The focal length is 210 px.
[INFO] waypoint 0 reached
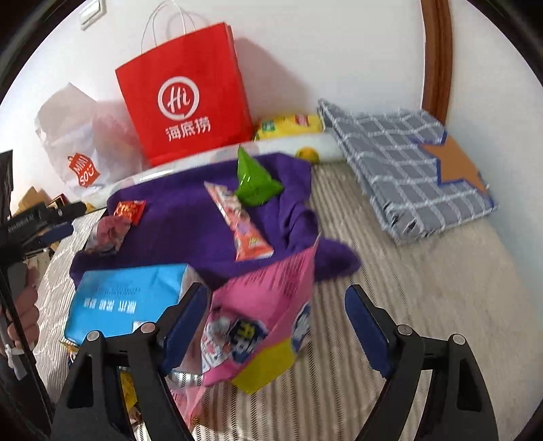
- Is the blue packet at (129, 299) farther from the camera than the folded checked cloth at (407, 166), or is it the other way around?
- The folded checked cloth.
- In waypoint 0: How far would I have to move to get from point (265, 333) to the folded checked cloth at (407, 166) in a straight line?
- 303 mm.
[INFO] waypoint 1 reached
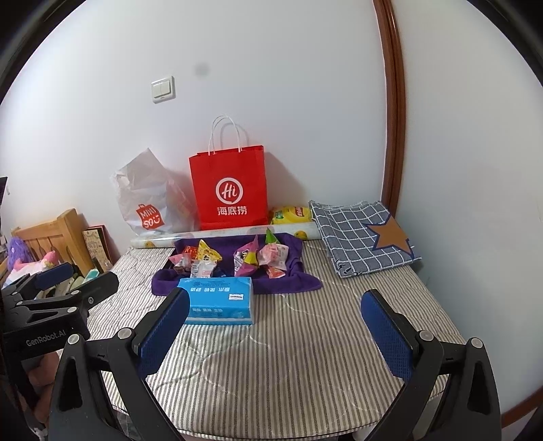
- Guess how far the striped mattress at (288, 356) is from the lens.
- 300 mm.
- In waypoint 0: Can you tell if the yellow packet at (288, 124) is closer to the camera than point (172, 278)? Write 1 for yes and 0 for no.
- 0
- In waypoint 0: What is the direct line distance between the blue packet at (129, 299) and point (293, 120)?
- 411 mm.
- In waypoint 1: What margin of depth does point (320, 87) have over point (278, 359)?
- 256 mm.
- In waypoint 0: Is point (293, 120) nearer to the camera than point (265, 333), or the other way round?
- Point (265, 333).
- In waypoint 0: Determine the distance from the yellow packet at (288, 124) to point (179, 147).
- 221 mm.
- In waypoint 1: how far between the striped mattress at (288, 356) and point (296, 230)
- 387 mm.
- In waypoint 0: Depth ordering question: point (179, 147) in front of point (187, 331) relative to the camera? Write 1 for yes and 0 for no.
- 0
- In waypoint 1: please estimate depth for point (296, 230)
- 624 mm.
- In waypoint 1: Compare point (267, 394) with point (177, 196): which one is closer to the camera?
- Point (267, 394).
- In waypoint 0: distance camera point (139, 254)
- 243 mm.
